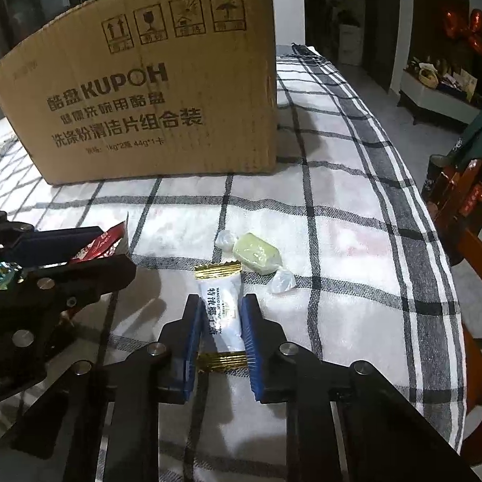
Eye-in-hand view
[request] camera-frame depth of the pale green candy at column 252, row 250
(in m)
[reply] Approx. 0.139 meters.
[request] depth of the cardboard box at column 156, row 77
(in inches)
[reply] Approx. 5.0 inches.
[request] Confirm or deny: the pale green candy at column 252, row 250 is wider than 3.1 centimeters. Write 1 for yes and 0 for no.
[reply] 0
